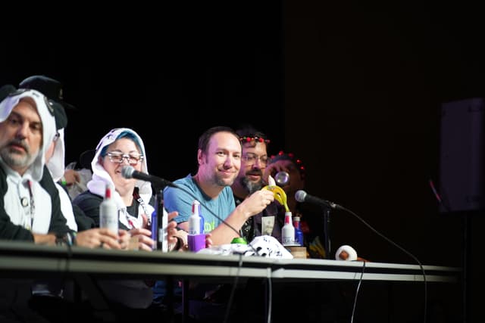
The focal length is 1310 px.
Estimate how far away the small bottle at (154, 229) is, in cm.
515.6
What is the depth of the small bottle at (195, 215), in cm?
623.8
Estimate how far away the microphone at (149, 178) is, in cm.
502.3
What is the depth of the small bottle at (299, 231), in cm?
750.8
